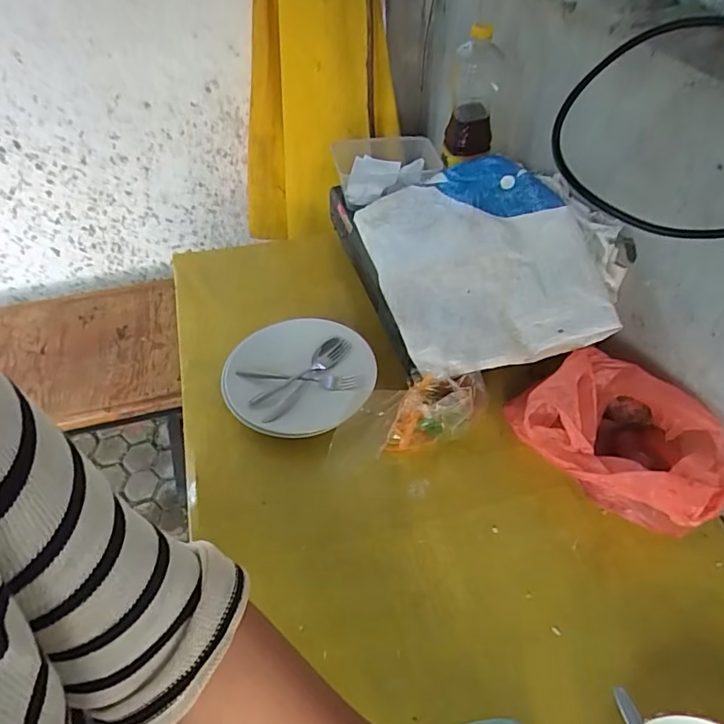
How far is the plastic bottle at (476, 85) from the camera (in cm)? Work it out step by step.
Opposite edges: (483, 22), (463, 161)
Physical size ≈ 20.9 cm
Size in pixels = √((483 − 463)² + (161 − 22)²) = 140 px
Focal length ≈ 530 px
Depth = focal length × physical size / size in pixels = 530 × 20.9 / 140 = 79.1 cm
